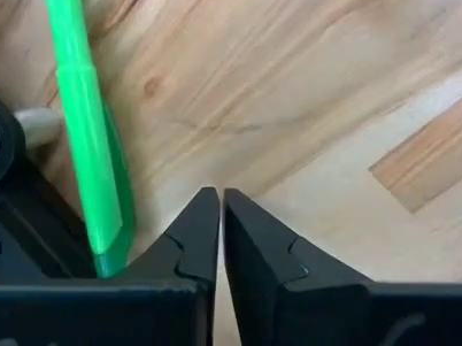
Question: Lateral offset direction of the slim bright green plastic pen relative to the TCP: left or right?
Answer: Left

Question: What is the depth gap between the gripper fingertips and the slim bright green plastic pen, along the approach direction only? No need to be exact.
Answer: 6 mm

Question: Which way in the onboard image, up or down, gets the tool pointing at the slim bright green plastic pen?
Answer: Up

